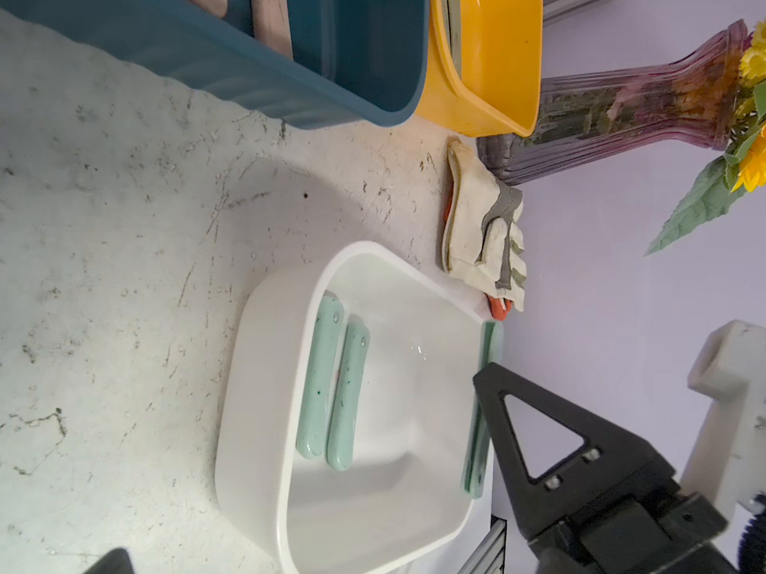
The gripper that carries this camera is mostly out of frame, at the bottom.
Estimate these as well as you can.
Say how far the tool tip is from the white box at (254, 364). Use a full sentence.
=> Measured at the fingertips, my distance to the white box at (254, 364) is 113 millimetres.
